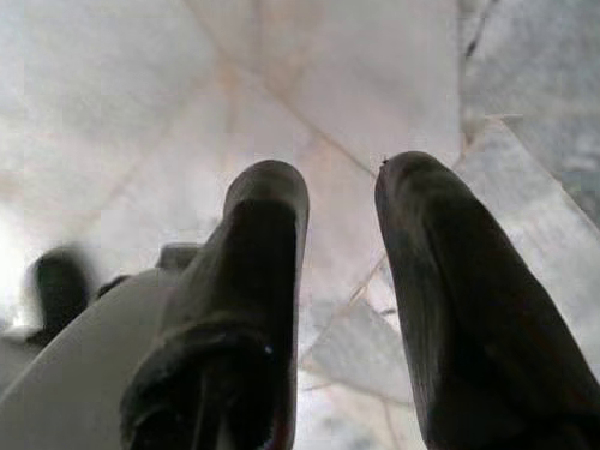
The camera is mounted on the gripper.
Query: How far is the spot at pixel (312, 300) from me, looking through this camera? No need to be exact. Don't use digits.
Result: Six hundred fifty-four millimetres
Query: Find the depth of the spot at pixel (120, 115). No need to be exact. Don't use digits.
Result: Six hundred thirty-two millimetres
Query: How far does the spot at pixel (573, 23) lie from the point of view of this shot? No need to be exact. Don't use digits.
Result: Six hundred twenty-six millimetres
